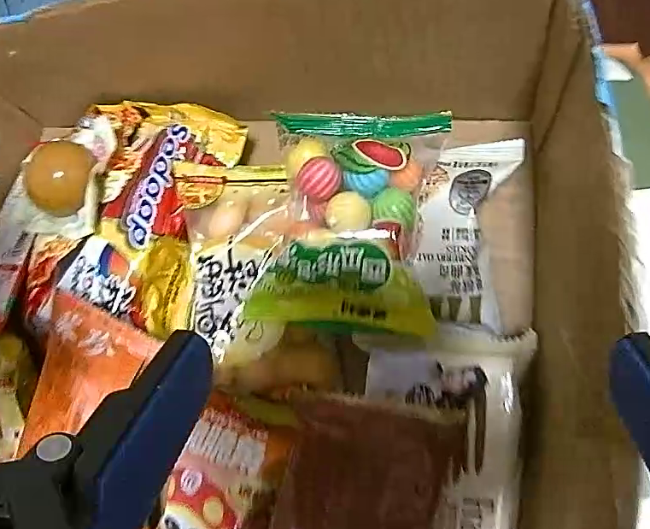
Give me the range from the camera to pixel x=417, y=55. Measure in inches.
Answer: approx. 7.9 inches
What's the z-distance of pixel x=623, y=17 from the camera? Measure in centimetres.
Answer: approx. 110.0 centimetres
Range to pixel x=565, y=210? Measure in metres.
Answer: approx. 0.177 metres
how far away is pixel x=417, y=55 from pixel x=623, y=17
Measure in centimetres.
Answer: approx. 128.0 centimetres
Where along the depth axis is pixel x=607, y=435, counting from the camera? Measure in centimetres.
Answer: approx. 12.5 centimetres
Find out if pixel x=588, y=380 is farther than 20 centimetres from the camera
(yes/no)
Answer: no
